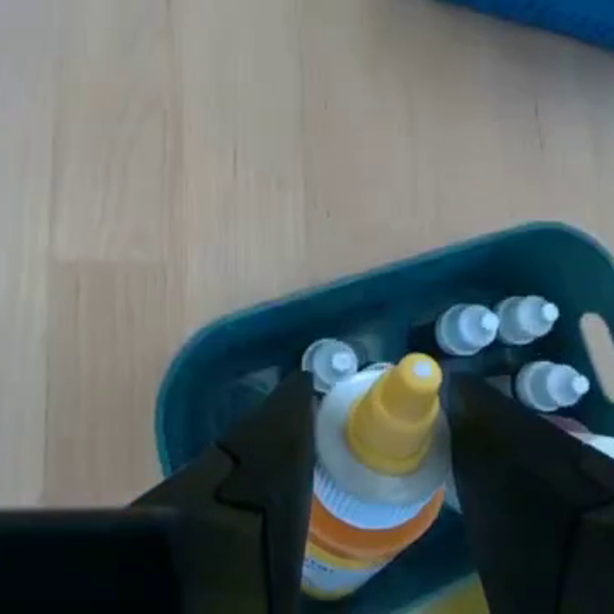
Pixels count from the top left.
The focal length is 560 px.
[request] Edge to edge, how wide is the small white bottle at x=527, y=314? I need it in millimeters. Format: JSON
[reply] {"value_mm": 20}
